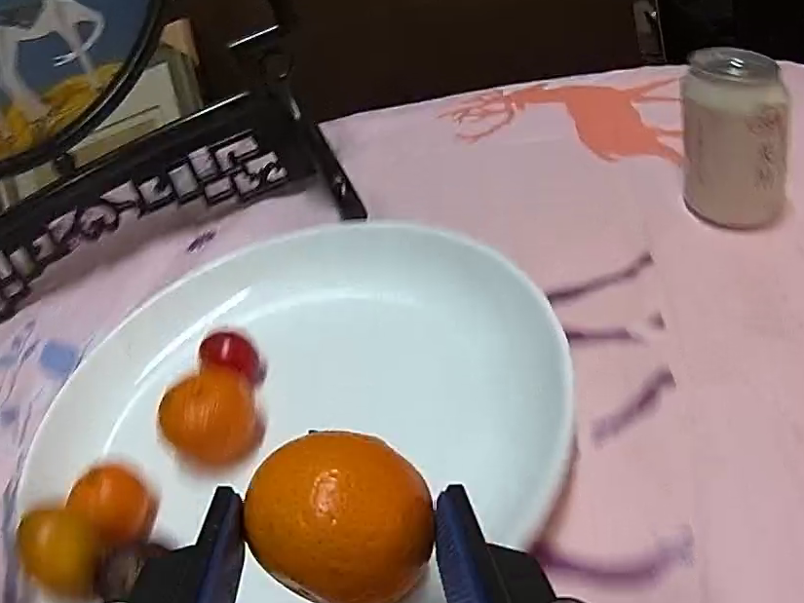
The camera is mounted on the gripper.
Sliding the large round orange mandarin at (339, 513) toward the smaller orange citrus at (111, 496)? Push it right or left, as the camera sees it?
Answer: left
Suppose a light puff of air blows the smaller orange citrus at (111, 496) slightly toward the camera's left. Do the smaller orange citrus at (111, 496) and the large round orange mandarin at (339, 513) end up further apart or closer together?
Answer: further apart
Which would a lidar pulse from the camera bounce back from sooner: the large round orange mandarin at (339, 513) or the smaller orange citrus at (111, 496)?
Answer: the large round orange mandarin
